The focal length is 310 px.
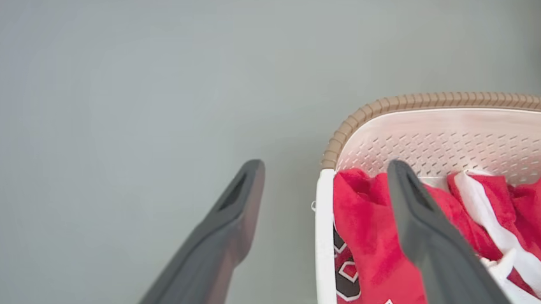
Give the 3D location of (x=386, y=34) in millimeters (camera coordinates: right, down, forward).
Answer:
(163, -167, 421)

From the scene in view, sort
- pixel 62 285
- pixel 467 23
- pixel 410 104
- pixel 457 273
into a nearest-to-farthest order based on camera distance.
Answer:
pixel 457 273, pixel 410 104, pixel 62 285, pixel 467 23

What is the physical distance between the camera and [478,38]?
0.422 metres

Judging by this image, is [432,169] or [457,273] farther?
[432,169]

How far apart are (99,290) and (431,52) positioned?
48.2 centimetres

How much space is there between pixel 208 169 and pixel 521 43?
49.2cm

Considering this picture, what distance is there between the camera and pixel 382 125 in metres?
0.240

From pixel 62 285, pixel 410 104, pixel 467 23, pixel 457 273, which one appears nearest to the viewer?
pixel 457 273

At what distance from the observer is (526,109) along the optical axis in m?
0.231

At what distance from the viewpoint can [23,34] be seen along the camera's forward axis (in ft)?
1.349

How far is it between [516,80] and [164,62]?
0.479 metres

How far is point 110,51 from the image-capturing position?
405mm

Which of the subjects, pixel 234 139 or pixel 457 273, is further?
pixel 234 139

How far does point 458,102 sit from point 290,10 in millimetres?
285

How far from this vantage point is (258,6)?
0.434 metres

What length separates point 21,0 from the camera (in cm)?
43.0

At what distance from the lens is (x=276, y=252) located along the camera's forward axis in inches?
12.64

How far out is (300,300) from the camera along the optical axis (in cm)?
30.5

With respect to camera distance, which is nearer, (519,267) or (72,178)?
(519,267)

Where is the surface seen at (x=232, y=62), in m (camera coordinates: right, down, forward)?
(-0.046, -0.113, 0.401)

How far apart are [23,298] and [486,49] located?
0.625m

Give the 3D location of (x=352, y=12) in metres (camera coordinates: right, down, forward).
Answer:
(0.117, -0.201, 0.434)

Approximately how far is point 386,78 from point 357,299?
28.2 centimetres
